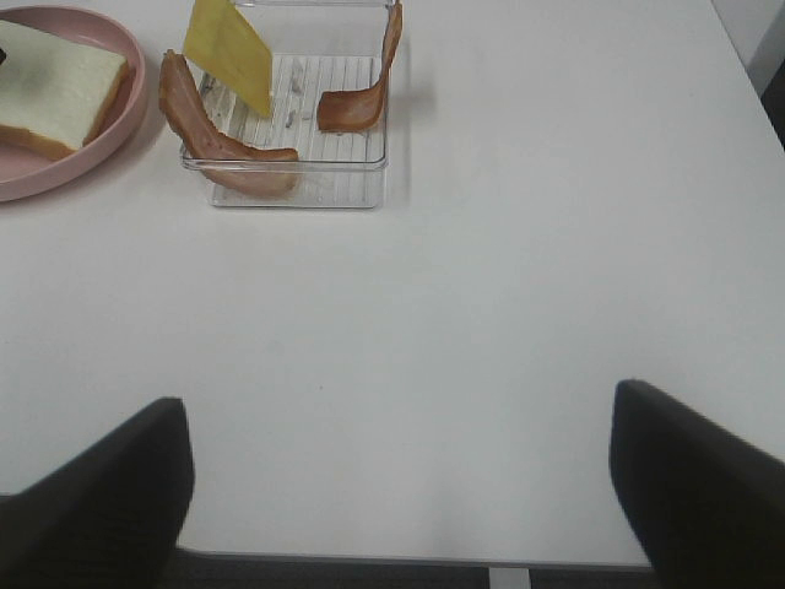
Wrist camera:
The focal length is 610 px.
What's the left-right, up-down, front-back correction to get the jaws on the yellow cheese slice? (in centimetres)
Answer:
11.6 centimeters to the left, 6.6 centimeters up and 38.3 centimeters forward
